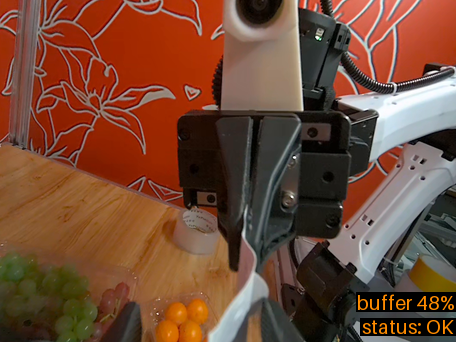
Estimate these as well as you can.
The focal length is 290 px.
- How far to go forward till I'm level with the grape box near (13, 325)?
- 12.1 centimeters.
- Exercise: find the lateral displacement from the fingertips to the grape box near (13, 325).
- Left by 18.4 centimeters.
